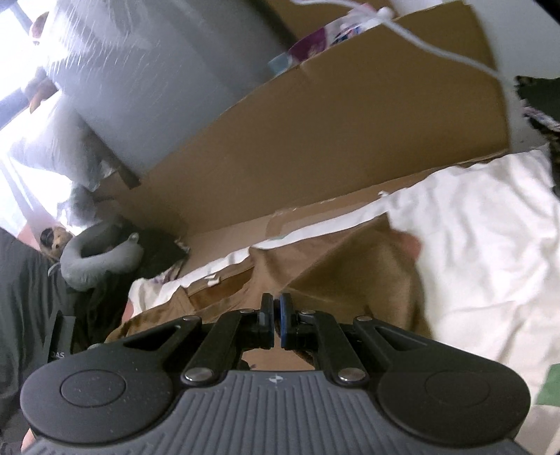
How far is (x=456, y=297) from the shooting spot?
193 mm

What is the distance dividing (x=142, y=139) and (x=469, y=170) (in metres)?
0.638

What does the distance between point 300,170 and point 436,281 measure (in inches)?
11.07

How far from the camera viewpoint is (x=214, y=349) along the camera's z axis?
0.066 metres

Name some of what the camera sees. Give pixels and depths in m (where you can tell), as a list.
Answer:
- large cardboard box (333, 140): 0.355 m
- grey neck pillow (95, 259): 0.544 m
- brown T-shirt (350, 273)
- white sheet (490, 245): 0.192 m

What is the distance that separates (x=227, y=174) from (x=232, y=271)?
193 millimetres

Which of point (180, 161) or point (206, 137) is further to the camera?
point (180, 161)

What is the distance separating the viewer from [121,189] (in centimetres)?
62.1

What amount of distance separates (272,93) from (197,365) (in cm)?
35.9

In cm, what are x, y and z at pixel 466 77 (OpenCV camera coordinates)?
(21.9, -18.7, 19.8)

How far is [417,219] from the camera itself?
0.896ft

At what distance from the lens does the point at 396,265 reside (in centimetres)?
23.7

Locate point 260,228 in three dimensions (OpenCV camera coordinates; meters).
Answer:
(-0.036, -0.018, 0.521)

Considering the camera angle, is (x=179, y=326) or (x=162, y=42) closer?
(x=179, y=326)

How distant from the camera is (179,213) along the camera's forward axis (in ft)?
2.176

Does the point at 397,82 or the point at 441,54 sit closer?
the point at 441,54

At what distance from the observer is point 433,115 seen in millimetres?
261

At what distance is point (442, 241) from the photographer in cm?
23.7
